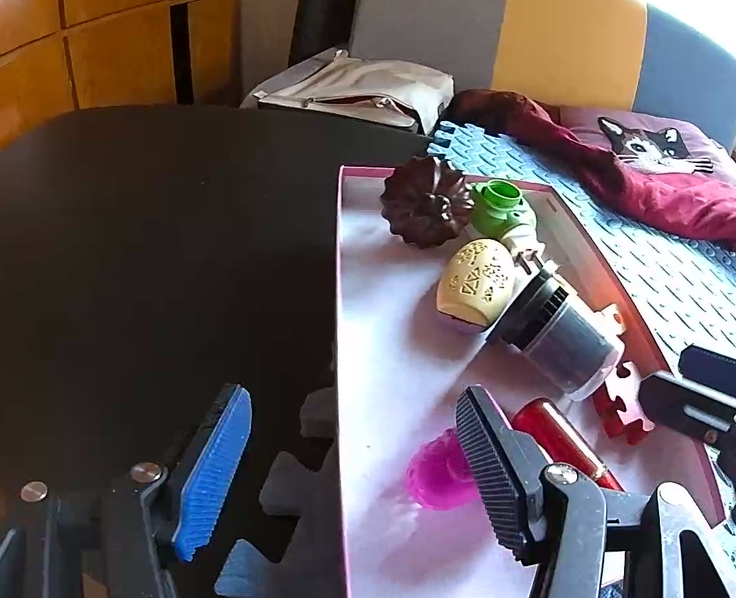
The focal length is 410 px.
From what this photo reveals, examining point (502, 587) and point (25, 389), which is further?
point (25, 389)

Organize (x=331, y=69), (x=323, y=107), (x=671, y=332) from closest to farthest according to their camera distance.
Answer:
(x=671, y=332) → (x=323, y=107) → (x=331, y=69)

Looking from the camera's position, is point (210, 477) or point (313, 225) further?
point (313, 225)

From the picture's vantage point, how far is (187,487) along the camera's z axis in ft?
0.234

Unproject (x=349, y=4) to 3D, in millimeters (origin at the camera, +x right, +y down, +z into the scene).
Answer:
(-42, -804, 901)

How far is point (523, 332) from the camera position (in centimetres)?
19.5

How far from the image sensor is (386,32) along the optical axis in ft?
2.850

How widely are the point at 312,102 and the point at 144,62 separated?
617 millimetres

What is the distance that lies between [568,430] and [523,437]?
0.097 metres

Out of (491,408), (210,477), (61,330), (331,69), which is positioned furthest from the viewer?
(331,69)

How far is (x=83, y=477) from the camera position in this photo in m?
0.155

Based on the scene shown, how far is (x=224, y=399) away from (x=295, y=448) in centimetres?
8.9

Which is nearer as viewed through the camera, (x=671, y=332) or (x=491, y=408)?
(x=491, y=408)

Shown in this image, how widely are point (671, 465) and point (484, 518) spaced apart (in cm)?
12.1

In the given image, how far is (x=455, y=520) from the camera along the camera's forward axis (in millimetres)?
155

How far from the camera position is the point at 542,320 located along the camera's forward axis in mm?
189

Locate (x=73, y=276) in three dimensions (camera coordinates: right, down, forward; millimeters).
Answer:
(-230, -16, 259)

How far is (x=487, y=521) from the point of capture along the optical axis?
0.509ft

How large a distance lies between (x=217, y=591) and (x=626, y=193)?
46.1cm

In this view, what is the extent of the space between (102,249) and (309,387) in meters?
0.221

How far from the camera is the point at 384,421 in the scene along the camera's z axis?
0.189 m

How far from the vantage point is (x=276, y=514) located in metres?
0.158

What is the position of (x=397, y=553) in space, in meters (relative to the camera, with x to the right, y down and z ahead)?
(0.013, 0.104, 0.144)
